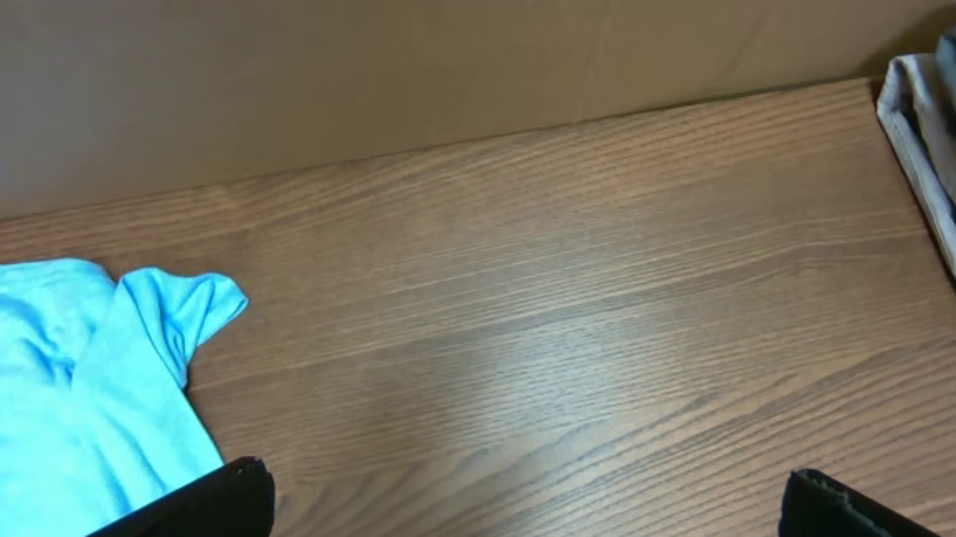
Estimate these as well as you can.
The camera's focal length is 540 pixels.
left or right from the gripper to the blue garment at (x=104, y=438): Left.
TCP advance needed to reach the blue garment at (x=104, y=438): 21.2 centimeters.
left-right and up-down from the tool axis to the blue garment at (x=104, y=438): Left: 29.1 centimeters; down: 17.4 centimeters.
